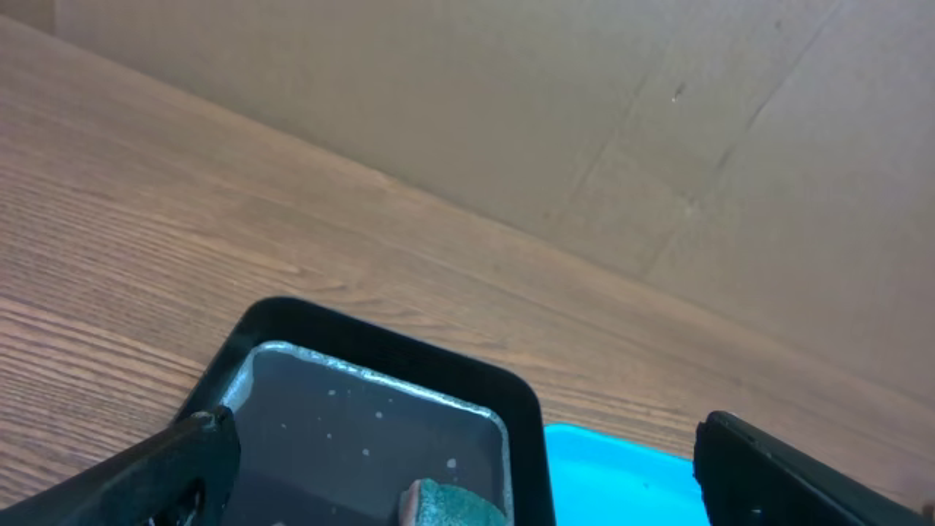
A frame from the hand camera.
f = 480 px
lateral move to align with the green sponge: left 15 millimetres
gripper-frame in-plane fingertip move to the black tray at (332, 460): left 72 millimetres, down 132 millimetres
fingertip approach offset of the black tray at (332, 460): 108 millimetres
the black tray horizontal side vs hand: left
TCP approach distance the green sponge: 83 millimetres
